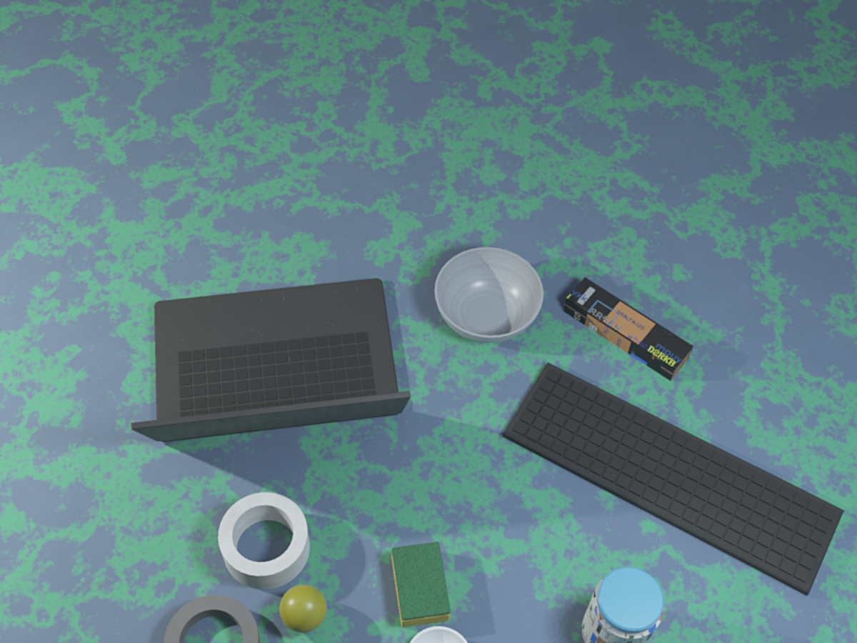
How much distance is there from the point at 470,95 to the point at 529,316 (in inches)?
17.78

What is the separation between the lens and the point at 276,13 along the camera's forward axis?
202.5 centimetres

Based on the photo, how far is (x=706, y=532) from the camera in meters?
1.52

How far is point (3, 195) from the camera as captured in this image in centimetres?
180.3

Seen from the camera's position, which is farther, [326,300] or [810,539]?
[326,300]

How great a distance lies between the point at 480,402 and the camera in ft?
5.34

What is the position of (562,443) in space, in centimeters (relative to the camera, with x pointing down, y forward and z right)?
(16.2, 157.9, 17.8)

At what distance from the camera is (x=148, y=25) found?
200.3 cm

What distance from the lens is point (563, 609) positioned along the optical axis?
1474mm

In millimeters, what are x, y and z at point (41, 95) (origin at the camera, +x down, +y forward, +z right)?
(-365, 1914, -625)

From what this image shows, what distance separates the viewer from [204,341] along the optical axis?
1.66 metres

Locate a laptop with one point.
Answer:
(272,361)

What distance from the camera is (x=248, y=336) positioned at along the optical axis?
1663 mm

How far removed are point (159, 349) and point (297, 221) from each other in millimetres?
295

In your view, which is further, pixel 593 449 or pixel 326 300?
pixel 326 300

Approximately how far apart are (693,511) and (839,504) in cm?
20.1

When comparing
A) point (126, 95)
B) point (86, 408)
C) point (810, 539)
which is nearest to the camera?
point (810, 539)

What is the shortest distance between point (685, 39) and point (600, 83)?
0.19 metres

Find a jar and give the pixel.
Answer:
[623, 608]
